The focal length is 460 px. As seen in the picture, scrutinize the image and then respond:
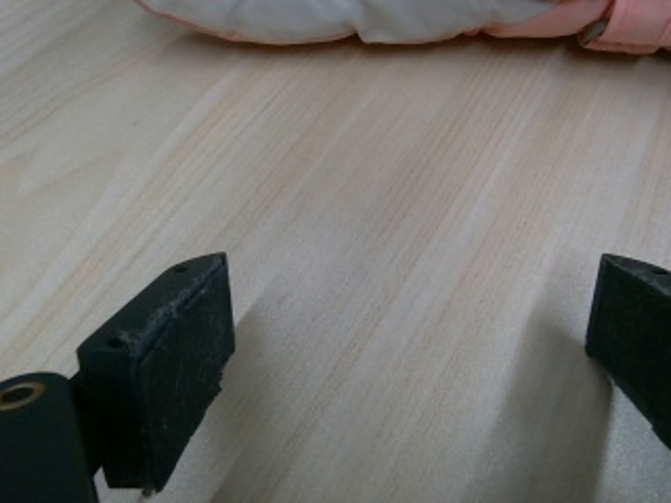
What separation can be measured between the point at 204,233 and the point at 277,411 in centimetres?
4.9

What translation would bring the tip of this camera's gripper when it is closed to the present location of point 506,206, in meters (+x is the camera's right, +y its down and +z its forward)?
(0.026, -0.018, 0.005)

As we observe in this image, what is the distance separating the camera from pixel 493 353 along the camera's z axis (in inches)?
3.89

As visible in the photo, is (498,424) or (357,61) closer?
(498,424)

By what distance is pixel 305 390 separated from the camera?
98mm

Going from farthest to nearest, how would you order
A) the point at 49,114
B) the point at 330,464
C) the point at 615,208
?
the point at 49,114
the point at 615,208
the point at 330,464

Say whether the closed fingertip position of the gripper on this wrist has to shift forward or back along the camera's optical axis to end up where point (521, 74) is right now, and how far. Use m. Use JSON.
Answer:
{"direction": "forward", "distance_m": 0.028}

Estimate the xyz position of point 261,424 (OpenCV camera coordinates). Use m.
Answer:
(-0.015, 0.036, 0.096)

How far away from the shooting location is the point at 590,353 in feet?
0.314

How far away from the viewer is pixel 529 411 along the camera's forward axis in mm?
92

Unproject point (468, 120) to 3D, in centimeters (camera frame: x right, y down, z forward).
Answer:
(3.9, -3.9, 13.2)

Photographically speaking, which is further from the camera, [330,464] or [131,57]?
[131,57]

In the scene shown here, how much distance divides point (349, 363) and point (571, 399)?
0.158ft

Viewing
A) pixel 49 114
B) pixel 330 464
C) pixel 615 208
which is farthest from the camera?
pixel 49 114

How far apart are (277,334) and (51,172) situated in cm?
8.2

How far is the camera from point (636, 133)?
12.6 cm

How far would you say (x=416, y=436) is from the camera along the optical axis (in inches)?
3.62

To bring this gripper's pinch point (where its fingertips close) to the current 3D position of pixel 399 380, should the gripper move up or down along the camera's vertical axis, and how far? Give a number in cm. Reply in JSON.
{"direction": "down", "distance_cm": 2.1}

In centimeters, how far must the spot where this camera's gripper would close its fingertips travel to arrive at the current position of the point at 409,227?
1.3

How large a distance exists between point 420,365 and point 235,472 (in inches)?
1.71

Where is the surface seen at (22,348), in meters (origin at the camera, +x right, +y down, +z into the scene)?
(-0.070, 0.022, 0.107)

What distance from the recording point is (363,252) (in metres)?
0.113

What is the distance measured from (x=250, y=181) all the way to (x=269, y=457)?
0.070m

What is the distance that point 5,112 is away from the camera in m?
0.143

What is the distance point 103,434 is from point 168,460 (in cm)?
1.1

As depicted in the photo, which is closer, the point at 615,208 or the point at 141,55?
the point at 615,208

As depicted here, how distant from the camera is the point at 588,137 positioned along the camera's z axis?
0.414ft
